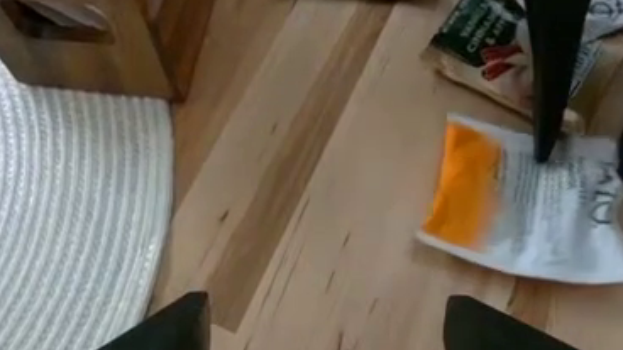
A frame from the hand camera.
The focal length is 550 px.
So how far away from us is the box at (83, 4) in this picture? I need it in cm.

20.2 centimetres

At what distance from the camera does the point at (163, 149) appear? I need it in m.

0.233 metres

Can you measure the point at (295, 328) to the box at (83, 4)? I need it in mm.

142 millimetres

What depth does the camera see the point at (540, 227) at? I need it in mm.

210 millimetres

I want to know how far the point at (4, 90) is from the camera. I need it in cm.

24.9 centimetres

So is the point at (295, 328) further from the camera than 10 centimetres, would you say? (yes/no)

Yes

